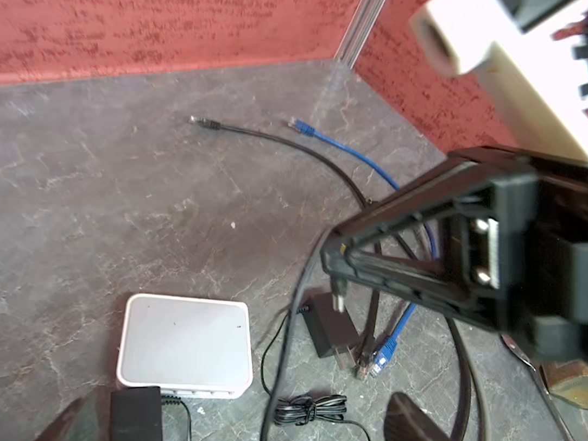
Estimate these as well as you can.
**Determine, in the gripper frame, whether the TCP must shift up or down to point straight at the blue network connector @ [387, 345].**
down

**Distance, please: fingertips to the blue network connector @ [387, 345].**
approximately 309 mm

